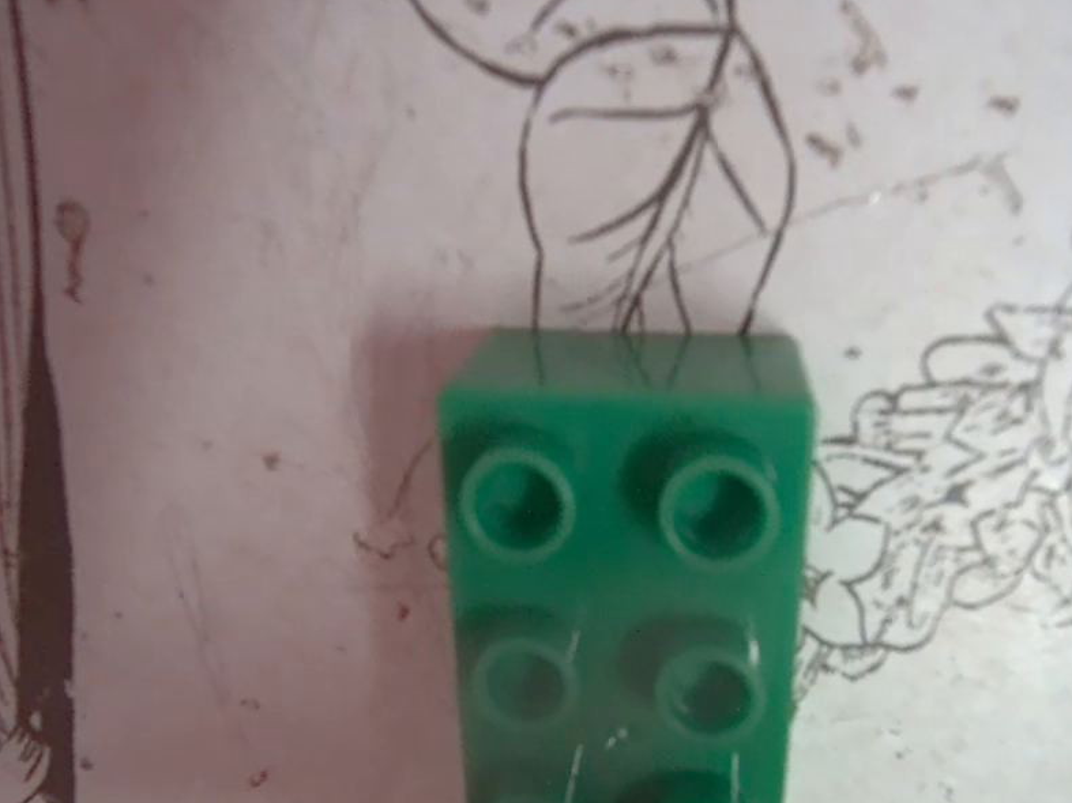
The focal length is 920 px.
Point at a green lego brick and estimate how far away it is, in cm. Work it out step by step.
Location: (624, 449)
Edge pixels: (452, 609), (798, 617)
Apparent size = sqrt((798 - 452)^2 + (617 - 609)^2) = 346 px
Actual size: about 3.1 cm
Depth = focal length * actual size / apparent size = 920 * 3.1 / 346 = 8.2 cm
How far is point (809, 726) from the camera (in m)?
0.107
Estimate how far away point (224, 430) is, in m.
0.100
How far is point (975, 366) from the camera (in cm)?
9.0
